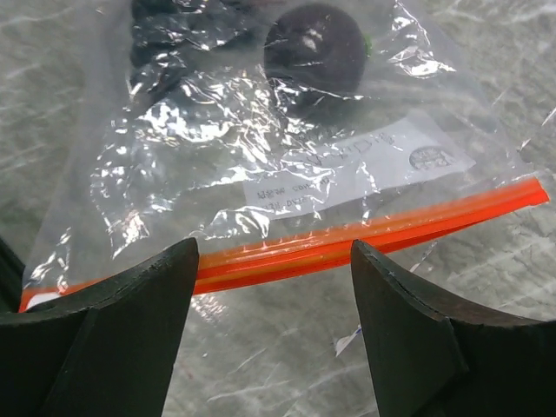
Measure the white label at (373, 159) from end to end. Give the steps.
True size ~ 15.3 cm
Edge pixels: (245, 195), (449, 138)
Size in the image = sqrt((449 - 245)**2 + (195 - 138)**2) = 212 px
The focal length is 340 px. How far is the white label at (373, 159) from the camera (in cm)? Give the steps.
Distance = focal length * true size / size in the image = 340 * 15.3 / 212 = 24.5 cm
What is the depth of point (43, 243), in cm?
23.7
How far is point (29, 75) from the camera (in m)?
0.260
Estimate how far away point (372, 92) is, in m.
0.254
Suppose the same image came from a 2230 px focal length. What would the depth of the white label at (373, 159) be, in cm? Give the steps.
Distance = focal length * true size / size in the image = 2230 * 15.3 / 212 = 160.9 cm
